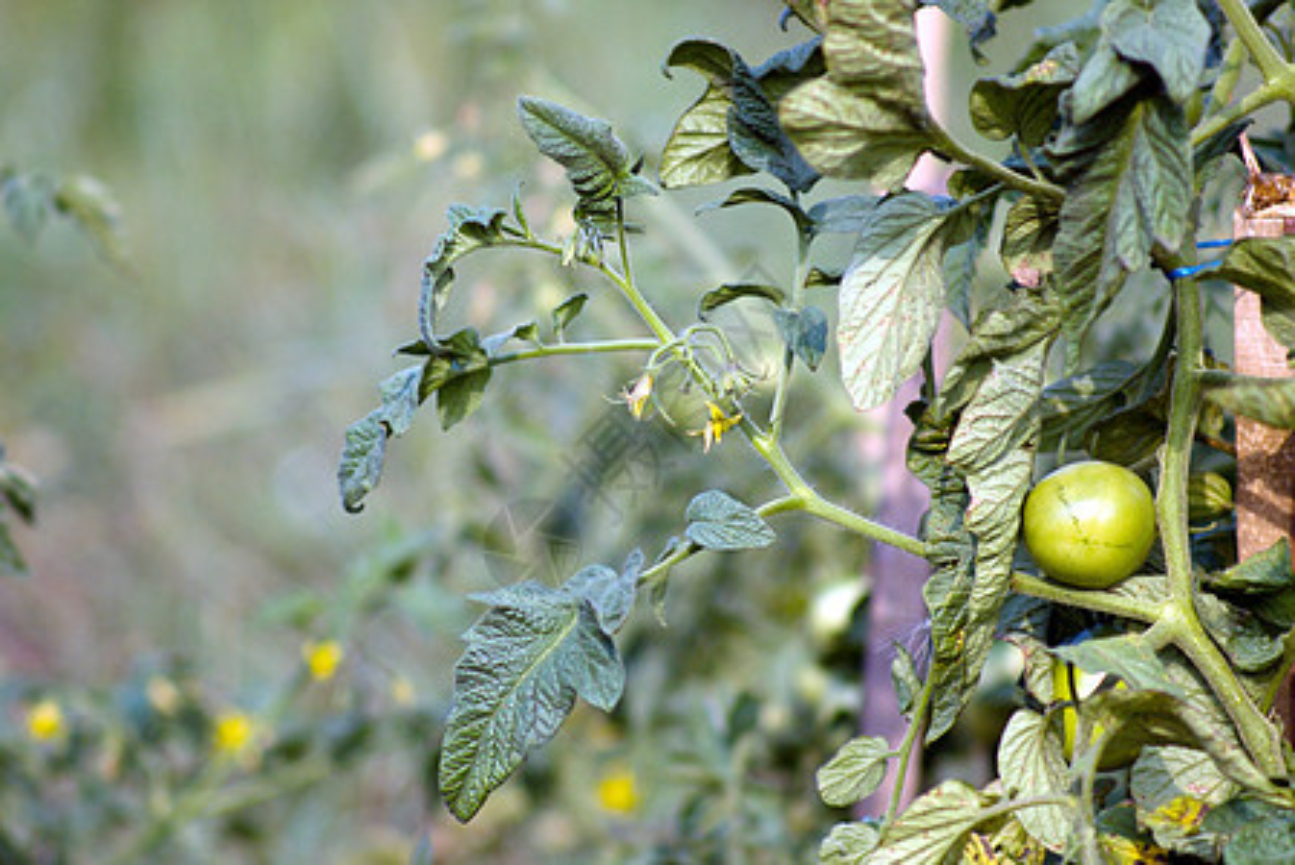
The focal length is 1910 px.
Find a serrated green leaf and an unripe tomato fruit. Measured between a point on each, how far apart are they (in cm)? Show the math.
Serrated green leaf: at (1117, 203), depth: about 65.6 cm
Unripe tomato fruit: at (1088, 523), depth: about 70.7 cm
Gap across the image: about 11.2 cm
Depth gap = 70.7 - 65.6 = 5.1 cm
Straight-line distance = sqrt(gap across the image^2 + depth gap^2) = sqrt(11.2^2 + 5.1^2) = 12.3 cm
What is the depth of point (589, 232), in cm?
75.7
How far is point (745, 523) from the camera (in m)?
0.729
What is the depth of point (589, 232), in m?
0.757
